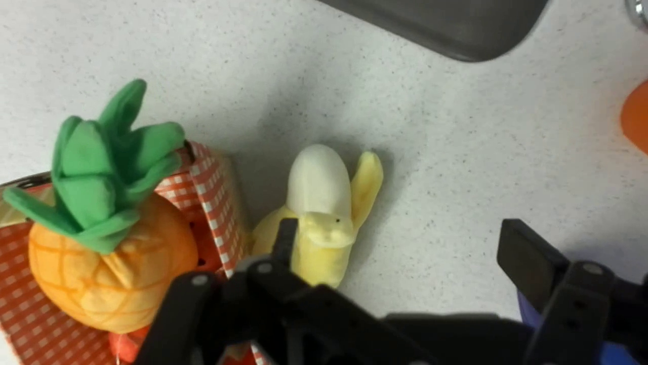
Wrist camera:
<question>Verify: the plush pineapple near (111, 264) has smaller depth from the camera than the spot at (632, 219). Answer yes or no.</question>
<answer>yes</answer>
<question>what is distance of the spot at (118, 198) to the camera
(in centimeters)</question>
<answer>From where the picture was taken, the spot at (118, 198) is about 16.0 cm away.</answer>
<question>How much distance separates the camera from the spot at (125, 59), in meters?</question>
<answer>The spot at (125, 59) has a depth from the camera of 0.289 m.</answer>
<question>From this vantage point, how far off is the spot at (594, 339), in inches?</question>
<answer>The estimated depth of the spot at (594, 339) from the camera is 3.1 in.</answer>
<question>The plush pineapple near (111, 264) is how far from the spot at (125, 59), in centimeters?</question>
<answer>Straight-line distance, the spot at (125, 59) to the plush pineapple near (111, 264): 17.7 cm.</answer>
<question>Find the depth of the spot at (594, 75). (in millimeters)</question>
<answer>The depth of the spot at (594, 75) is 252 mm.</answer>
